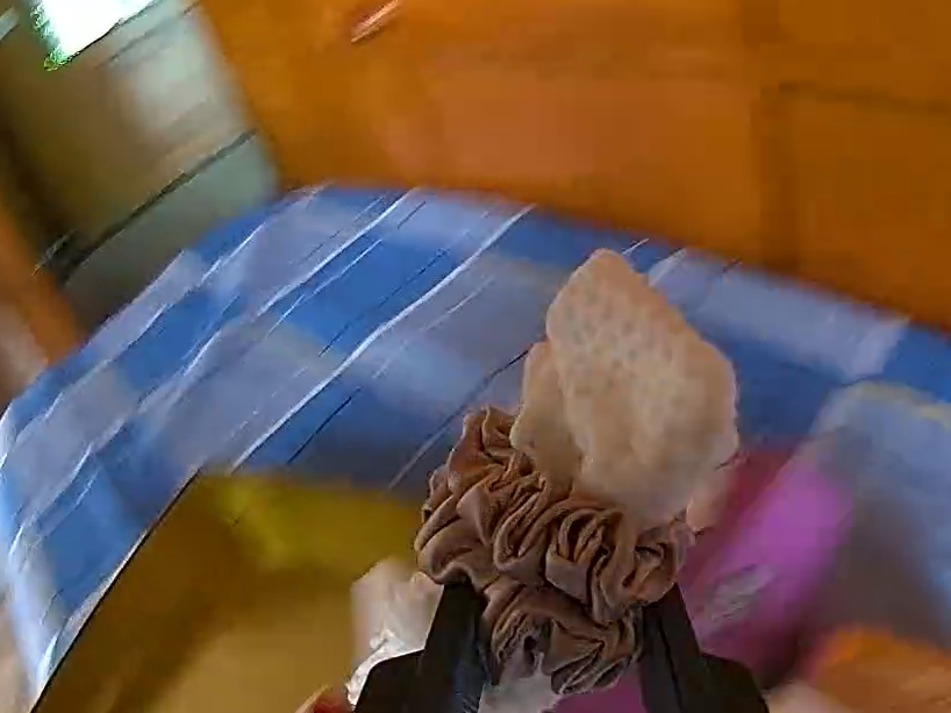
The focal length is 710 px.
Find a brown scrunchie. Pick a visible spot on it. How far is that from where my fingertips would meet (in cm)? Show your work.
Where the fingertips would meet: at (565, 603), depth ≈ 12.9 cm
Brown scrunchie: at (558, 564), depth ≈ 10.5 cm
Ahead = object depth - fingertip depth = 10.5 - 12.9 = -2.4 cm
Right of the fingertips ≈ -0.1 cm
Down from the fingertips ≈ -1.3 cm
Total distance = sqrt(ahead^2 + right^2 + down^2) = sqrt((-2.4)^2 + (-0.1)^2 + (-1.3)^2) = 2.7 cm
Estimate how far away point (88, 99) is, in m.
2.611
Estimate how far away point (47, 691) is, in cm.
31.8
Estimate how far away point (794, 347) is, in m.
0.429
